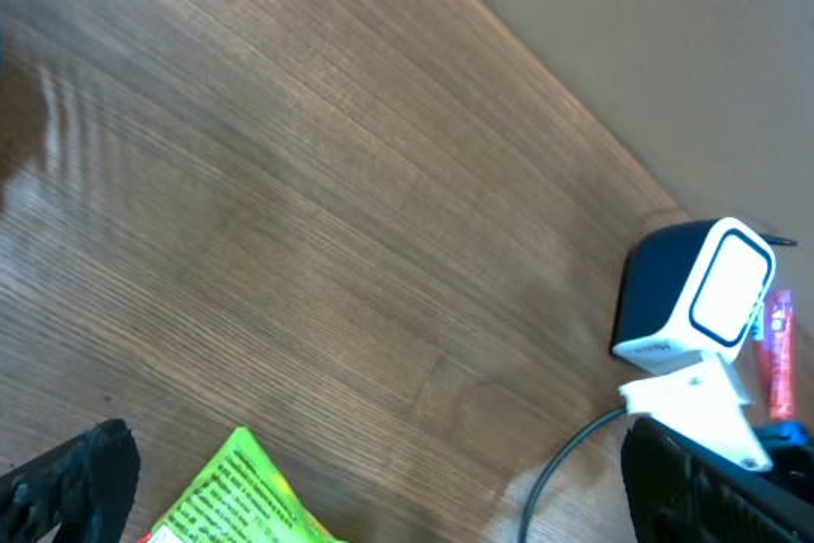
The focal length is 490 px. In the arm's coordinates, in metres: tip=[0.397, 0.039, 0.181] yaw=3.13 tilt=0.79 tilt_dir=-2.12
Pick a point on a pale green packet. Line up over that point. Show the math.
Pale green packet: pixel (238, 506)
Going straight down, the gripper lands at: (215, 397)
Offset right in the picture: about 0.010 m
Offset up in the picture: about -0.049 m
Picture right, in the arm's axes = (cos(yaw), sin(yaw)) = (cos(3.13), sin(3.13)) = (-1.000, 0.012)
Picture up, in the arm's axes = (-sin(yaw), cos(yaw)) = (-0.012, -1.000)
Move = offset right * picture right + offset up * picture up = 0.010 * (-1.000, 0.012) + (-0.049) * (-0.012, -1.000) = (-0.009, 0.049) m
New position = tip + move = (0.397, 0.039) + (-0.009, 0.049) = (0.388, 0.088) m
Distance to move = sqrt((-0.009)^2 + 0.049^2) = 0.050 m
Lined up already (within 0.02 m)? 0.050 >= 0.02, so no
